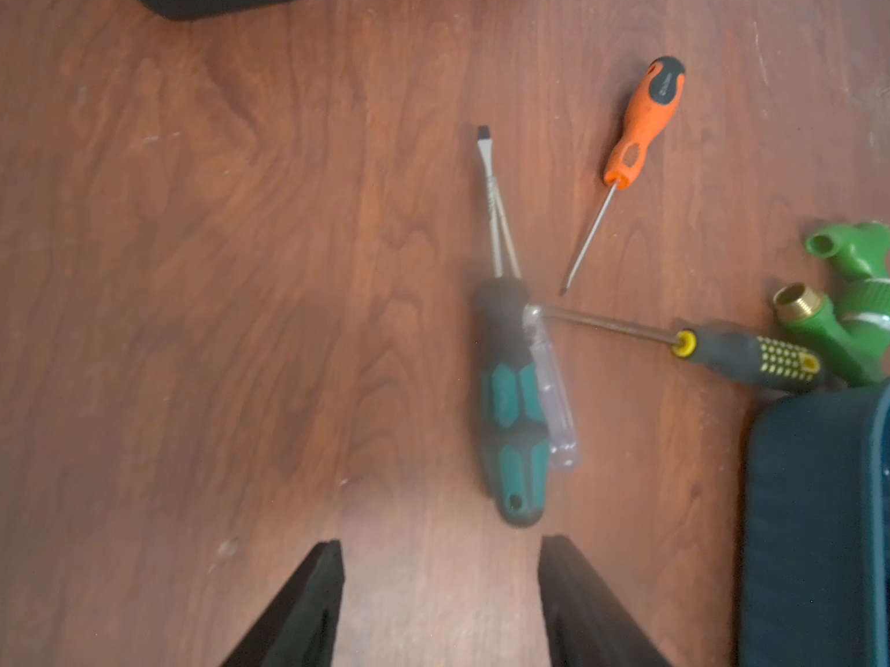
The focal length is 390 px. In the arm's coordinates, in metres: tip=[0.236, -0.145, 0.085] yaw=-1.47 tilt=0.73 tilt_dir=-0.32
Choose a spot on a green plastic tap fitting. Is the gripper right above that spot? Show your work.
Green plastic tap fitting: at (854, 308)
Going straight down, the gripper lands at: (383, 484)
Error right in the image: about 0.326 m
Error up in the image: about 0.095 m
Image right, in the arm's axes = (cos(yaw), sin(yaw)) = (cos(-1.47), sin(-1.47)) = (0.101, -0.995)
Image up, in the arm's axes = (-sin(yaw), cos(yaw)) = (0.995, 0.101)
Move = error right * image right + error up * image up = 0.326 * (0.101, -0.995) + 0.095 * (0.995, 0.101) = (0.127, -0.315) m
New position = tip + move = (0.236, -0.145) + (0.127, -0.315) = (0.363, -0.460) m
Distance to move = sqrt(0.127^2 + (-0.315)^2) = 0.340 m
Lined up (within 0.02 m)? 0.340 >= 0.02, so no
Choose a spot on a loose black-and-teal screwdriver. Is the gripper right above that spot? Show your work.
Loose black-and-teal screwdriver: at (512, 407)
Going straight down, the gripper lands at: (383, 484)
Error right in the image: about 0.047 m
Error up in the image: about 0.031 m
Image right, in the arm's axes = (cos(yaw), sin(yaw)) = (cos(-1.47), sin(-1.47)) = (0.101, -0.995)
Image up, in the arm's axes = (-sin(yaw), cos(yaw)) = (0.995, 0.101)
Move = error right * image right + error up * image up = 0.047 * (0.101, -0.995) + 0.031 * (0.995, 0.101) = (0.036, -0.044) m
New position = tip + move = (0.236, -0.145) + (0.036, -0.044) = (0.272, -0.189) m
Distance to move = sqrt(0.036^2 + (-0.044)^2) = 0.057 m
Lined up (within 0.02 m)? 0.057 >= 0.02, so no
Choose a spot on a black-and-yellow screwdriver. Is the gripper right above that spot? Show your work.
Black-and-yellow screwdriver: at (750, 356)
Going straight down, the gripper lands at: (383, 484)
Error right in the image: about 0.203 m
Error up in the image: about 0.057 m
Image right, in the arm's axes = (cos(yaw), sin(yaw)) = (cos(-1.47), sin(-1.47)) = (0.101, -0.995)
Image up, in the arm's axes = (-sin(yaw), cos(yaw)) = (0.995, 0.101)
Move = error right * image right + error up * image up = 0.203 * (0.101, -0.995) + 0.057 * (0.995, 0.101) = (0.077, -0.196) m
New position = tip + move = (0.236, -0.145) + (0.077, -0.196) = (0.313, -0.341) m
Distance to move = sqrt(0.077^2 + (-0.196)^2) = 0.211 m
Lined up (within 0.02 m)? 0.211 >= 0.02, so no
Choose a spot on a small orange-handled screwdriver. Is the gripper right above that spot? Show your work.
Small orange-handled screwdriver: at (643, 123)
Going straight down, the gripper lands at: (383, 484)
Error right in the image: about 0.142 m
Error up in the image: about 0.184 m
Image right, in the arm's axes = (cos(yaw), sin(yaw)) = (cos(-1.47), sin(-1.47)) = (0.101, -0.995)
Image up, in the arm's axes = (-sin(yaw), cos(yaw)) = (0.995, 0.101)
Move = error right * image right + error up * image up = 0.142 * (0.101, -0.995) + 0.184 * (0.995, 0.101) = (0.197, -0.123) m
New position = tip + move = (0.236, -0.145) + (0.197, -0.123) = (0.433, -0.268) m
Distance to move = sqrt(0.197^2 + (-0.123)^2) = 0.232 m
Lined up (within 0.02 m)? 0.232 >= 0.02, so no
